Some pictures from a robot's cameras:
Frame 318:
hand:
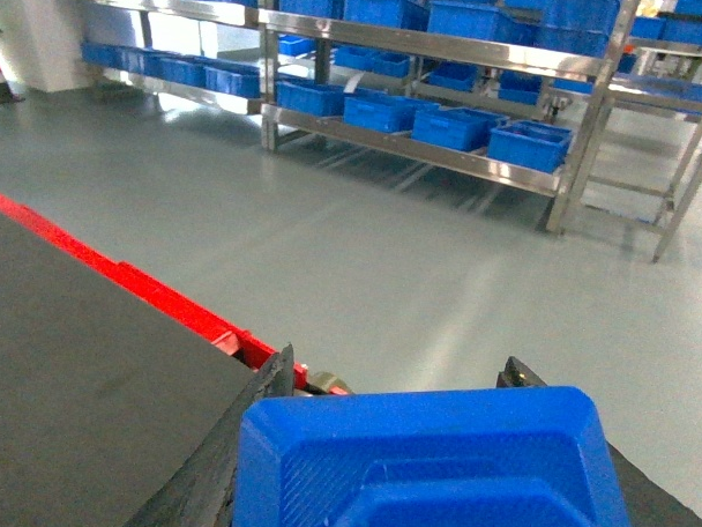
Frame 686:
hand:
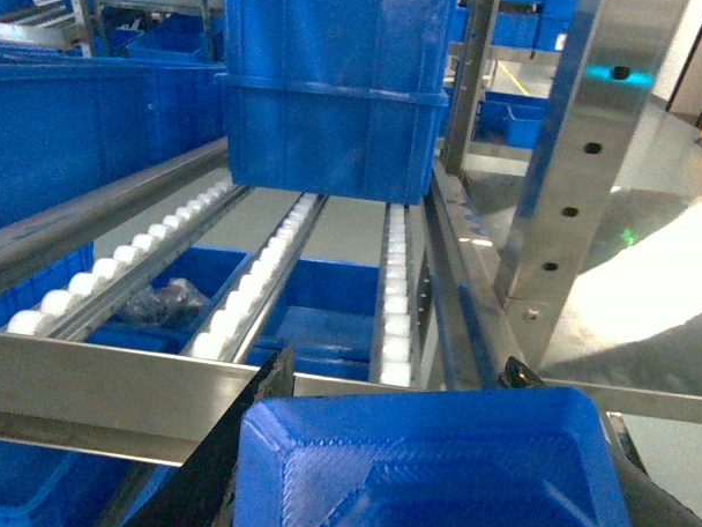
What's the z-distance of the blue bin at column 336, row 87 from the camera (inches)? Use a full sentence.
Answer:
The blue bin at column 336, row 87 is at a depth of 26.5 inches.
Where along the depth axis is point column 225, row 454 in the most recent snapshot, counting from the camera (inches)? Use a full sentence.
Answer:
The distance between the lens and point column 225, row 454 in the most recent snapshot is 2.8 inches.
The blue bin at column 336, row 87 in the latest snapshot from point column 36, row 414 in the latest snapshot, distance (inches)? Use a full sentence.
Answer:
The real-world distance between the blue bin at column 336, row 87 in the latest snapshot and point column 36, row 414 in the latest snapshot is approximately 21.1 inches.
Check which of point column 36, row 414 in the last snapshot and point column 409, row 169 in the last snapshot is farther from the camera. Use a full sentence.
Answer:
As for point column 36, row 414 in the last snapshot and point column 409, row 169 in the last snapshot, the farther away is point column 409, row 169 in the last snapshot.
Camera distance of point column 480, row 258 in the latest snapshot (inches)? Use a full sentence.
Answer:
The camera depth at point column 480, row 258 in the latest snapshot is 19.7 inches.
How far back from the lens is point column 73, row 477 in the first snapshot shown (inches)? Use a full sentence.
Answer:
Point column 73, row 477 in the first snapshot shown has a depth from the camera of 14.7 inches.
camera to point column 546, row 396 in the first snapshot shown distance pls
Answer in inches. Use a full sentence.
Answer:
The estimated depth of point column 546, row 396 in the first snapshot shown from the camera is 2.6 inches.
